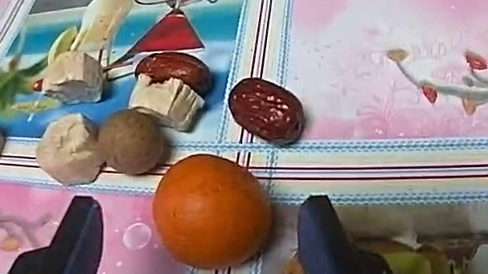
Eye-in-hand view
### To grab the brown round fruit located at (129, 141), should the gripper move toward the right or left side of the image?
left

### Suppose the image were accidentally flipped top-to-bottom. On which side of centre would the brown round fruit located at (129, 141) then be, right or left?
left

